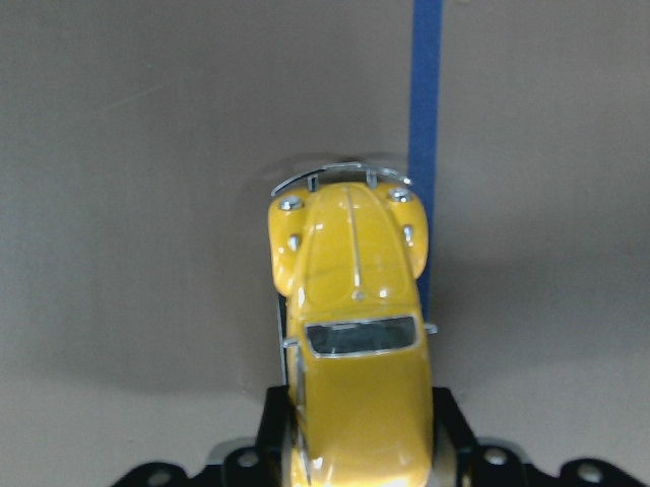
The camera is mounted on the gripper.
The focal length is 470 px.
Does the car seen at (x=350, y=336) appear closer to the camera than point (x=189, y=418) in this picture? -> yes
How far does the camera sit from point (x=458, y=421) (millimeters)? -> around 133 millimeters
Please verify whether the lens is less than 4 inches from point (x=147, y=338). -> no
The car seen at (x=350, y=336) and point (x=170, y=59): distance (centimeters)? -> around 10.2 centimeters
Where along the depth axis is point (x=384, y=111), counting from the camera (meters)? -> around 0.161 meters
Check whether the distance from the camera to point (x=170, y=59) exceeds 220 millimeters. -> no
